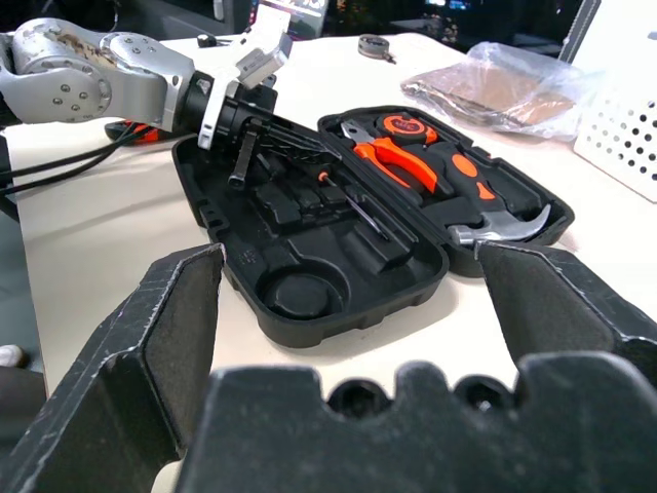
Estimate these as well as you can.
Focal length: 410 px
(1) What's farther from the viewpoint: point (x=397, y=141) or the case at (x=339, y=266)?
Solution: point (x=397, y=141)
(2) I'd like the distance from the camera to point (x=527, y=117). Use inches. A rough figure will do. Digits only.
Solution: 19
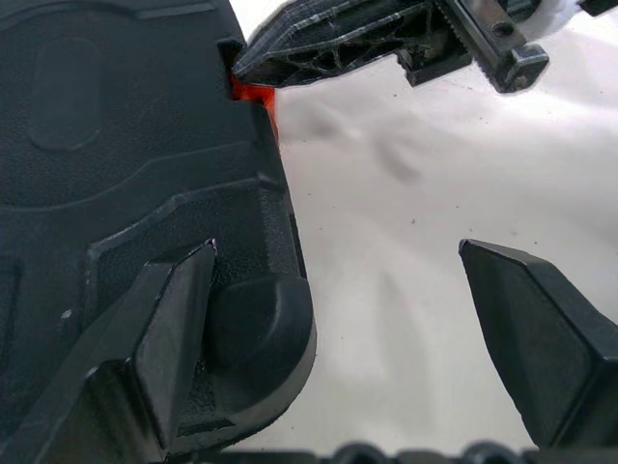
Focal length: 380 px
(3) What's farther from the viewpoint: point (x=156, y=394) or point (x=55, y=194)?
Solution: point (x=55, y=194)
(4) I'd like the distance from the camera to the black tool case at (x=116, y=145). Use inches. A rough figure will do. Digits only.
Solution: 5
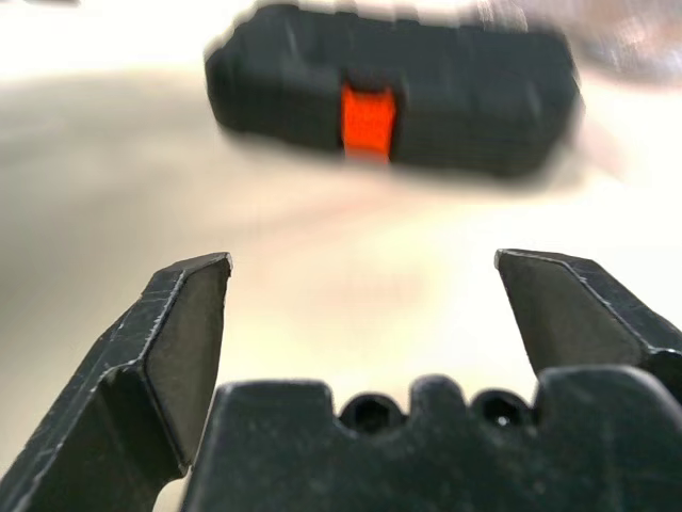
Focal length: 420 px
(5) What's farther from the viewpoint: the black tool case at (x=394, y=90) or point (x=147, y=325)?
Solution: black tool case at (x=394, y=90)
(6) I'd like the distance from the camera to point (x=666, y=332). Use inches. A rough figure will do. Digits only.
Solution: 2
